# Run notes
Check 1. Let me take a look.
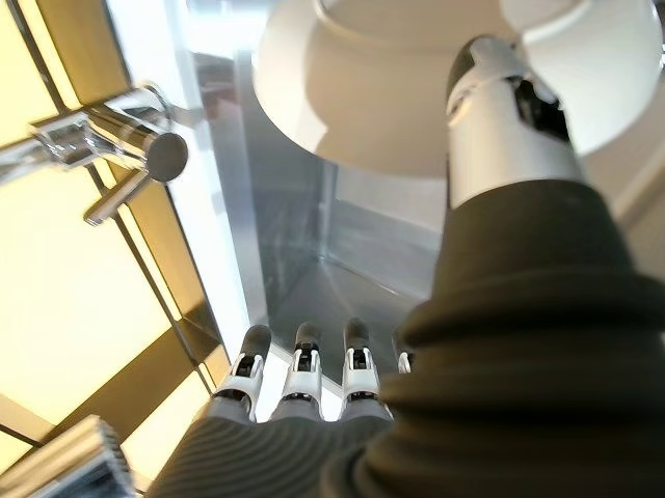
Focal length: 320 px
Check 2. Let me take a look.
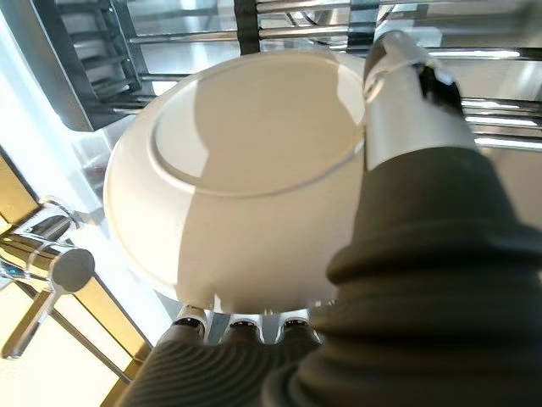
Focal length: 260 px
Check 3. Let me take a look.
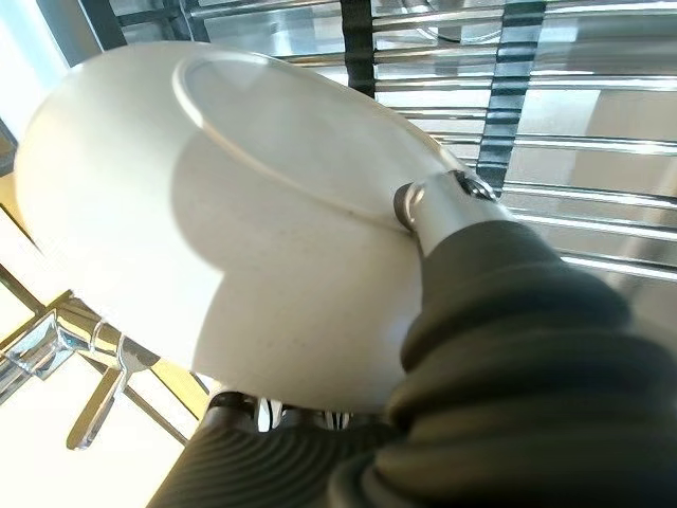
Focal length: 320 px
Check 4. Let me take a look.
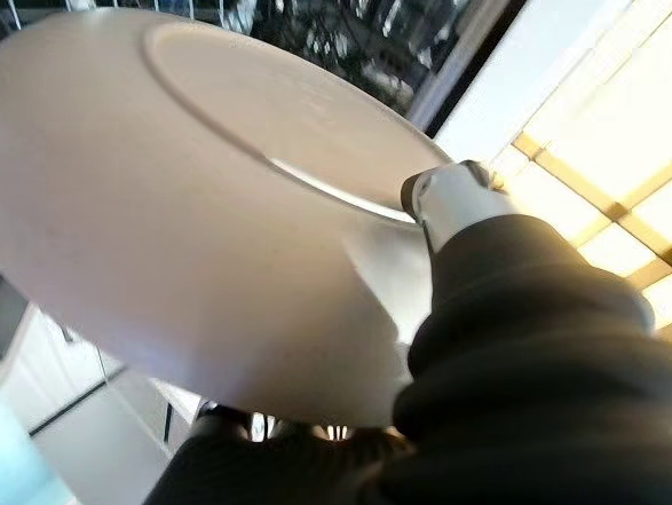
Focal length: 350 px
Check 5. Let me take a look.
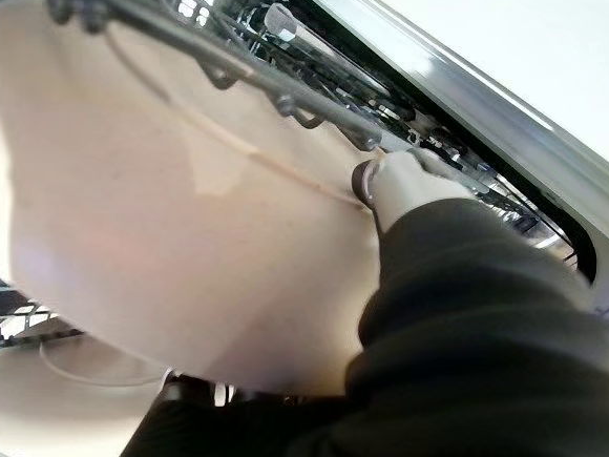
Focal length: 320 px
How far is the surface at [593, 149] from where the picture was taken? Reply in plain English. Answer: About 15.2 cm from the camera.
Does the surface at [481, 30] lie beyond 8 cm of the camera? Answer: yes
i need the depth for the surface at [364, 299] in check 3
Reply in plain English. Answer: Roughly 8.5 cm.
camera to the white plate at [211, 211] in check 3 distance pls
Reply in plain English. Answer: Depth: 8.1 cm.
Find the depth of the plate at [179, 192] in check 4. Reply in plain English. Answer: Looks like 8.0 cm.
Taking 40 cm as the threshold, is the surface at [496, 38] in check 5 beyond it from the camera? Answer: no
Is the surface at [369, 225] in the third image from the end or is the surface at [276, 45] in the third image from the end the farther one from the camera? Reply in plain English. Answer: I think the surface at [276, 45] in the third image from the end.
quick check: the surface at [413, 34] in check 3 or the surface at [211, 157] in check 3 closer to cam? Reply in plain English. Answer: The surface at [211, 157] in check 3 is the nearer one.
